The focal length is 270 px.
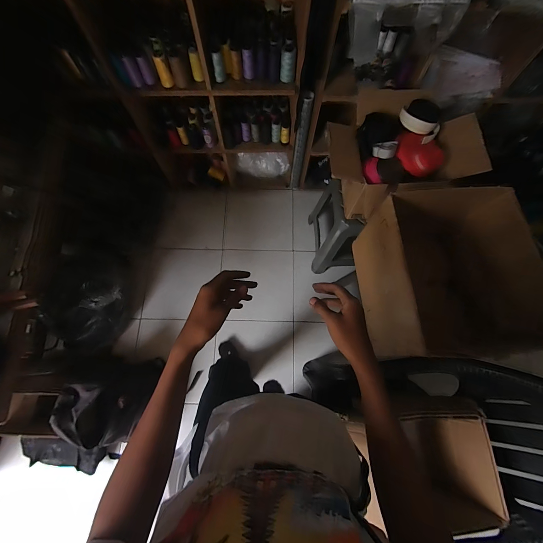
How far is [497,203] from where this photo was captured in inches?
30.49

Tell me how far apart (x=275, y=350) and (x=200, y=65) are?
122.6 cm

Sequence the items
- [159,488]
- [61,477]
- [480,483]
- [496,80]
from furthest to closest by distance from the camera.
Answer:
1. [61,477]
2. [496,80]
3. [480,483]
4. [159,488]

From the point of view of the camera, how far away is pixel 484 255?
840 millimetres

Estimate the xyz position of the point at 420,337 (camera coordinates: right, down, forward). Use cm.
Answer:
(36.2, 16.1, 66.3)

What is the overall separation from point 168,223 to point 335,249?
906 millimetres

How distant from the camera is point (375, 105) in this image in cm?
87.1

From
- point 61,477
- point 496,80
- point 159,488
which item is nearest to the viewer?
point 159,488

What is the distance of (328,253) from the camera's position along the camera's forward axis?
4.152 ft

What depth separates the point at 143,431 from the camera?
0.346 metres

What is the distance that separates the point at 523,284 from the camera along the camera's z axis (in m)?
0.735

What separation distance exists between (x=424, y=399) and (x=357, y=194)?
2.699ft

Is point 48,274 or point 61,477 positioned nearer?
point 48,274

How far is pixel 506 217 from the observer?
0.766 meters

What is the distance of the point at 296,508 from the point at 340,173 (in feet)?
3.096

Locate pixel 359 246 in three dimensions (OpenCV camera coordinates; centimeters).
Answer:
(31.5, -9.1, 97.3)

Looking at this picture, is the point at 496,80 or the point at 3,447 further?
the point at 3,447

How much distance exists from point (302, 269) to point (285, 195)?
468 millimetres

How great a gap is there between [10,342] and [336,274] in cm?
122.6

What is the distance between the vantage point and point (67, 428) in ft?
3.250

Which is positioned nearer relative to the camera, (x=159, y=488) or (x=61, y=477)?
(x=159, y=488)

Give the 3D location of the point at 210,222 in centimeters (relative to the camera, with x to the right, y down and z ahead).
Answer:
(-35.1, -28.2, 157.0)

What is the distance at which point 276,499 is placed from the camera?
0.286m
